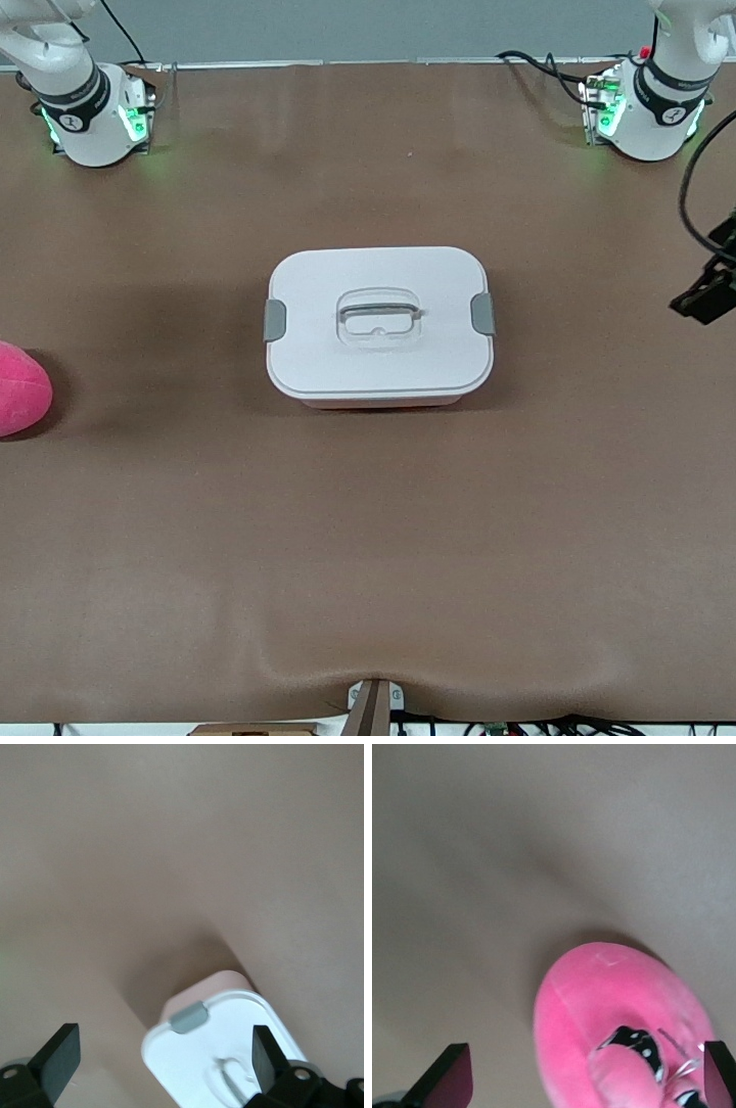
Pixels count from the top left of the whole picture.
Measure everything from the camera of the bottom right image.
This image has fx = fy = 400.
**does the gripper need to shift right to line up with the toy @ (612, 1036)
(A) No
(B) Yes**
B

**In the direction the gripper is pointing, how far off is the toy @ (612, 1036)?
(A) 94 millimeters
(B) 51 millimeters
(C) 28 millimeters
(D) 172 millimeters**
A

